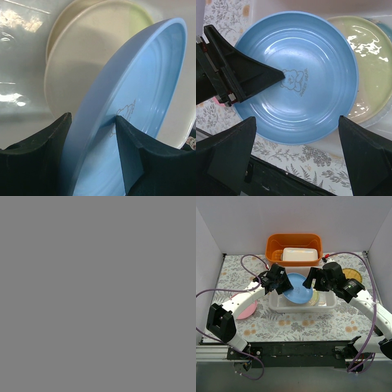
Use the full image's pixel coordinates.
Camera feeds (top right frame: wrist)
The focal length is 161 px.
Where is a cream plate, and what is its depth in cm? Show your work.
Pixel: (376, 70)
Endpoints: (358, 17), (377, 113)
Size in the image = √((377 - 358)² + (113 - 17)²) = 98 px
Actual size ≈ 17.3 cm
Depth = focal length · actual size / size in the image = 161 · 17.3 / 98 = 28.4 cm
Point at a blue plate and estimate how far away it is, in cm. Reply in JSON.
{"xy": [298, 77], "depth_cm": 25.9}
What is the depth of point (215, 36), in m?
0.195
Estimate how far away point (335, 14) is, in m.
0.374
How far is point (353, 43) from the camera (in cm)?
29.0
